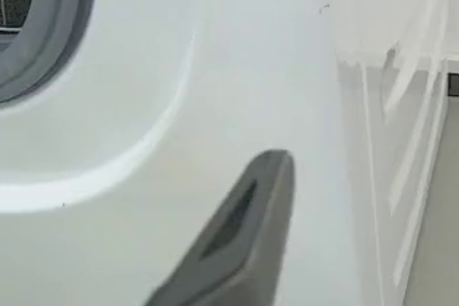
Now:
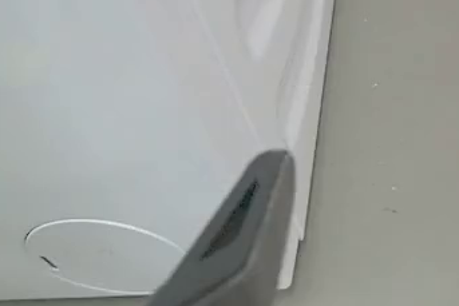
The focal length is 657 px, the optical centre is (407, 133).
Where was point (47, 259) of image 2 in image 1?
out of view
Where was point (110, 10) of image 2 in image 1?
[329, 181]
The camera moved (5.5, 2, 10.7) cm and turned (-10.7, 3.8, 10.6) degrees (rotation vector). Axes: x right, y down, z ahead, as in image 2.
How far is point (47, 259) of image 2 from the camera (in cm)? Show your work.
In image 1: out of view, so can't triangulate
Depth by eye: about 46.8 cm
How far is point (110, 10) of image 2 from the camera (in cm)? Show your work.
In image 1: (329, 181)
Lens distortion: small
With the camera's turn undone = (329, 181) rotated by (10.7, -3.8, -10.6) degrees = (283, 76)
Disparity in x = 283 - 110 = 173 px
Pixels from centre = 283 - 407 = -124 px
Depth = (focal length * move right - pixels from centre * move ahead) / disparity = (657 * 5.5 - (-124) * 10.7) / 173 = (3613.5 - (-1326.8)) / 173 = 4940.3 / 173 = 28.6 cm
